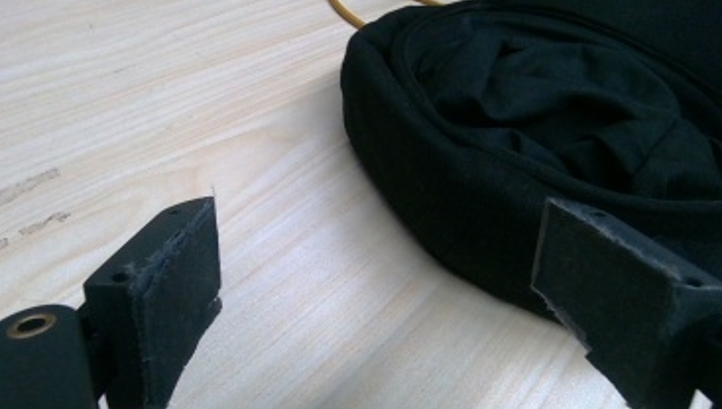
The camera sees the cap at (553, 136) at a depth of 21.0 centimetres.
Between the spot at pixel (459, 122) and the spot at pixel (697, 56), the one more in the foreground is the spot at pixel (459, 122).
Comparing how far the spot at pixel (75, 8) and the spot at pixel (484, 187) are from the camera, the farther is the spot at pixel (75, 8).
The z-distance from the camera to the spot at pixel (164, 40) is 26.8 centimetres.
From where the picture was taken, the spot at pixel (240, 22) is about 29.5 centimetres away.
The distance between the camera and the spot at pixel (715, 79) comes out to 26.6 centimetres.
